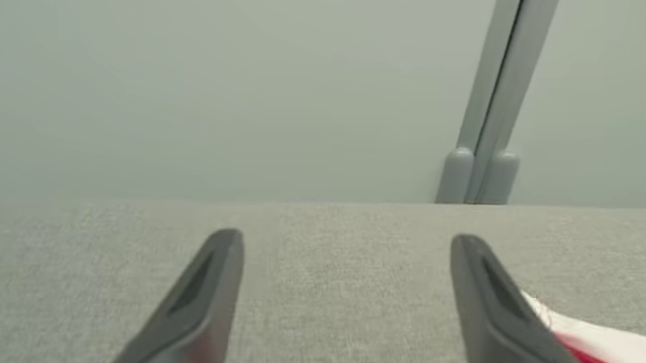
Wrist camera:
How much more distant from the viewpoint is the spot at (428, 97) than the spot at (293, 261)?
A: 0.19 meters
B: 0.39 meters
B

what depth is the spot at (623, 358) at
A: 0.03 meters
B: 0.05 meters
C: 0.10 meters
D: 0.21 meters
D

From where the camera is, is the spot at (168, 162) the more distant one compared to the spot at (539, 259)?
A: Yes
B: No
A

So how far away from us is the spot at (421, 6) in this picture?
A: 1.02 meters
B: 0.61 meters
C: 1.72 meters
B

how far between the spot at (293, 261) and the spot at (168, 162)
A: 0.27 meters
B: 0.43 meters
B

